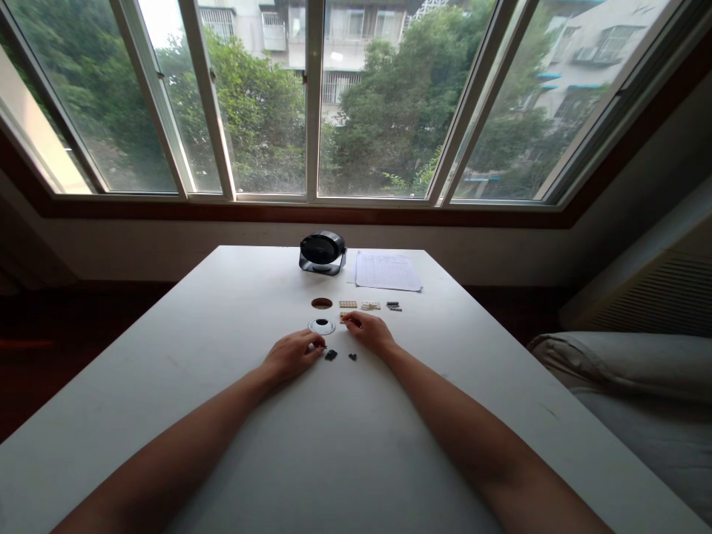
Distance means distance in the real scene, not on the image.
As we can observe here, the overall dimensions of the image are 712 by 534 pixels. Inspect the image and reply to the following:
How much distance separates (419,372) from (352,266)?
1.743 ft

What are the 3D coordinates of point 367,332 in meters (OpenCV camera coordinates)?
(0.022, 0.180, 0.497)

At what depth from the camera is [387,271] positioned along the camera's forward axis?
86.1cm

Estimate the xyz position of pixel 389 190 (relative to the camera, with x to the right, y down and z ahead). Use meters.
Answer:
(0.985, -3.188, 7.467)

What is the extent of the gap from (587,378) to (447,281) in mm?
726

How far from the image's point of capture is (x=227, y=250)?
3.050 feet

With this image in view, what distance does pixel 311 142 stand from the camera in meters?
1.091

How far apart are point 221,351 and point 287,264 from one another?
1.542 feet

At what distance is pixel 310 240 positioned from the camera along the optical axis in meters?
0.743

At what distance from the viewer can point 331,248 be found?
739 millimetres

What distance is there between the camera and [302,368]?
42.8 centimetres

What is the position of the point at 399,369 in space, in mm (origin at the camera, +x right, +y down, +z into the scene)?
(74, 241, 432)

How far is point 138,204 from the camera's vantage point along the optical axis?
1.205 m

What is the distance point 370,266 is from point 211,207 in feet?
3.630

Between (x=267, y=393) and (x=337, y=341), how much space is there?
0.195 m

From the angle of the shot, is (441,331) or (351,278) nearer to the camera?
(441,331)

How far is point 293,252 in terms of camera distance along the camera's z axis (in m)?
0.948

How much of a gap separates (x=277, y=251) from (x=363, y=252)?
14.48 inches

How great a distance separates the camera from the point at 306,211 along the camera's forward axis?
4.765 ft
